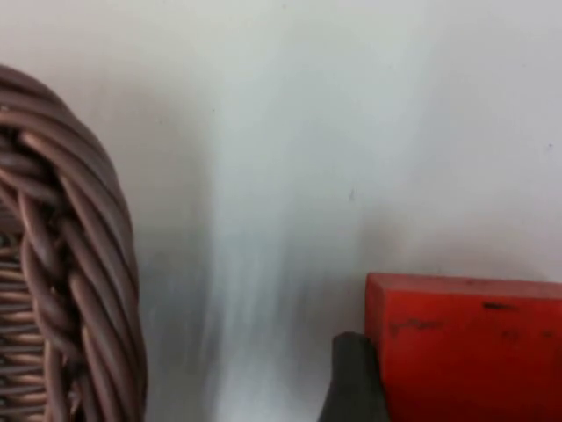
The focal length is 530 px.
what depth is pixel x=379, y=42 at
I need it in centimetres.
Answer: Approx. 14.6 centimetres.
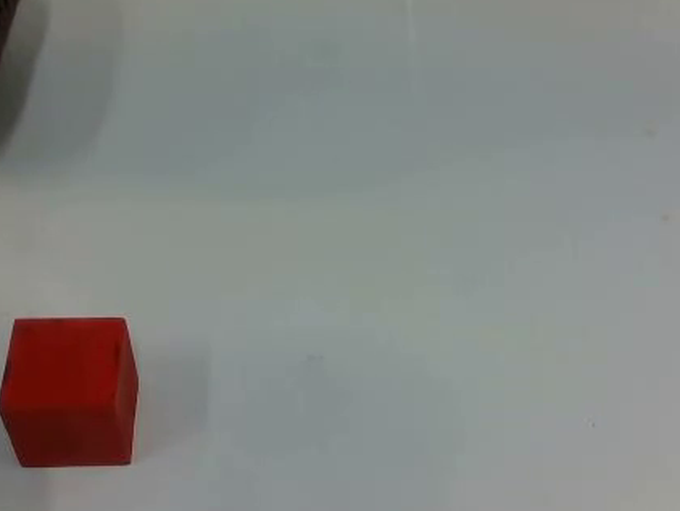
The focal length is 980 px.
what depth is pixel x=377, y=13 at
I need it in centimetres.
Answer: Approx. 68.9 centimetres.
